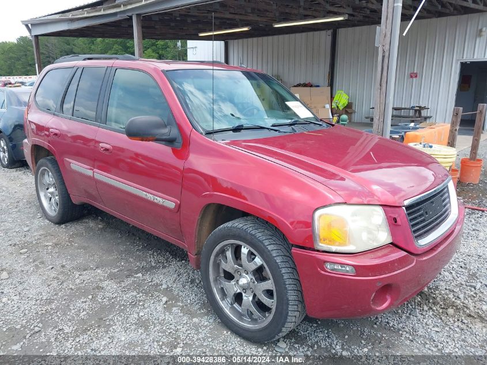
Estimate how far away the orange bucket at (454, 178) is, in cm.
567.2
